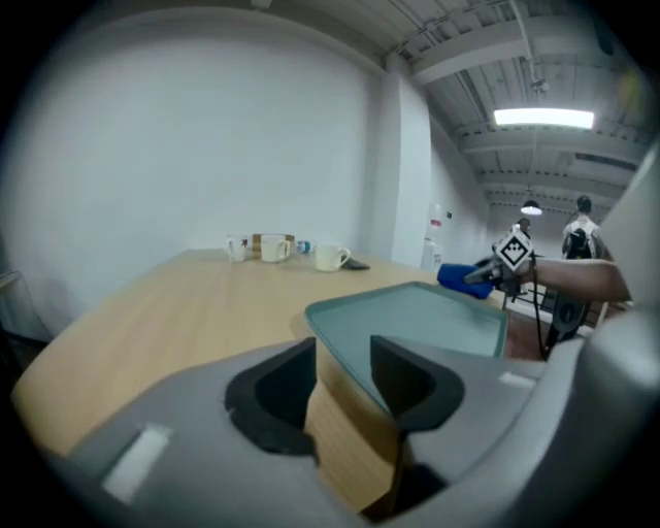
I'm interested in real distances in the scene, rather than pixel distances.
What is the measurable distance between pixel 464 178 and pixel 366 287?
3352mm

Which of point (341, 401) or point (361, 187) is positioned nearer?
point (341, 401)

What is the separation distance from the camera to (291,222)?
938 mm

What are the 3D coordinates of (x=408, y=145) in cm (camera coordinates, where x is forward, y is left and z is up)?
(99.5, -60.4, 93.1)

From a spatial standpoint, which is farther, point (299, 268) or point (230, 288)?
point (299, 268)

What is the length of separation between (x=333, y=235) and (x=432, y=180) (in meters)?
1.63

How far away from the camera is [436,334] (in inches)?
7.25

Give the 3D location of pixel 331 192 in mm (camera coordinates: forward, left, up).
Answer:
(1020, 13, 485)

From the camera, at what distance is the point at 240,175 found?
74.0 cm

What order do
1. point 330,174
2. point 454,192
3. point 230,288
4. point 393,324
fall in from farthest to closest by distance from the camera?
point 454,192, point 330,174, point 230,288, point 393,324

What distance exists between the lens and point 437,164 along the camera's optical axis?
1.65 m

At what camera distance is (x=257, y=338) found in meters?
0.17

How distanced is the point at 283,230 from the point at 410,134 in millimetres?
1291

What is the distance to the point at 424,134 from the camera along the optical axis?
3.512ft

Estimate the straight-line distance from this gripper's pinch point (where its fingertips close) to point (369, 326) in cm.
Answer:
11.7

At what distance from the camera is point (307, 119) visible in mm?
822

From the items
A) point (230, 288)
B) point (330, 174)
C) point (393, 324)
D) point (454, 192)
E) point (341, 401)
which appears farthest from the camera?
point (454, 192)

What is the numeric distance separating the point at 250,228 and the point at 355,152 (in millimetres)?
943

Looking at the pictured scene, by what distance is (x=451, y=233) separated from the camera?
7.075 ft

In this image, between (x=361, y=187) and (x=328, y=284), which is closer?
(x=328, y=284)

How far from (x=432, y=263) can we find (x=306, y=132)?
155.2cm

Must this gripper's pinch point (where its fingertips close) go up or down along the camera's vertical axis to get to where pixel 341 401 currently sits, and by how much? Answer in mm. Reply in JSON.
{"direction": "down", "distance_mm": 61}

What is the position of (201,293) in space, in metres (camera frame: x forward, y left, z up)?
(0.247, 0.259, -0.062)

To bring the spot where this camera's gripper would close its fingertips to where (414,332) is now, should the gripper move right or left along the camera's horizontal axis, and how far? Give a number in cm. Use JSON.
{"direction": "right", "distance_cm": 10.5}

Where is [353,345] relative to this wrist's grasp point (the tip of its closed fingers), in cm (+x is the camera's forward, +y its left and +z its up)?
(6.1, -1.6, -4.7)

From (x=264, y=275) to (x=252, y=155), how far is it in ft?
2.62

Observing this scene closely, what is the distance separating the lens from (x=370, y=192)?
117.0 centimetres
